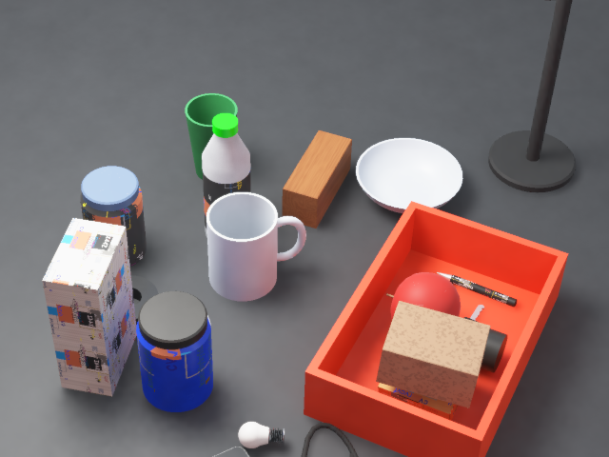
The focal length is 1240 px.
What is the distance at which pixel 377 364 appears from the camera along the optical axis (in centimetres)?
142.2

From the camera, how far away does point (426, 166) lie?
1.66 m

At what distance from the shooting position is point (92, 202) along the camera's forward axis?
4.741 ft

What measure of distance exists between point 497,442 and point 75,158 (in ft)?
2.27

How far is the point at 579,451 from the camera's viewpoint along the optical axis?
1345 millimetres

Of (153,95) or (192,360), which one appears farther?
(153,95)

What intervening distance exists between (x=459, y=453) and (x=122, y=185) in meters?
0.50

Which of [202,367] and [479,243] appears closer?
[202,367]

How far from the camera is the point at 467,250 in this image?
1.51 meters

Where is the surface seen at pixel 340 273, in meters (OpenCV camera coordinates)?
(0.044, 0.056, 1.527)

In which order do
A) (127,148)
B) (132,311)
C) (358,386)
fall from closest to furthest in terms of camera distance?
(358,386)
(132,311)
(127,148)

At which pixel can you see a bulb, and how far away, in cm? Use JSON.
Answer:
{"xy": [259, 435], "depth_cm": 132.2}

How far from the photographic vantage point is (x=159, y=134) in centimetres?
170.8

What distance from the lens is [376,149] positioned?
1649 millimetres

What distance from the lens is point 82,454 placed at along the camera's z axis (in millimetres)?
1327

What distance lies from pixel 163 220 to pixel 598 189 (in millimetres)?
578

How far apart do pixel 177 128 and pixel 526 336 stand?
2.001ft

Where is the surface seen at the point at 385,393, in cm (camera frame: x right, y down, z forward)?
(9.0, 18.3, 137.1)
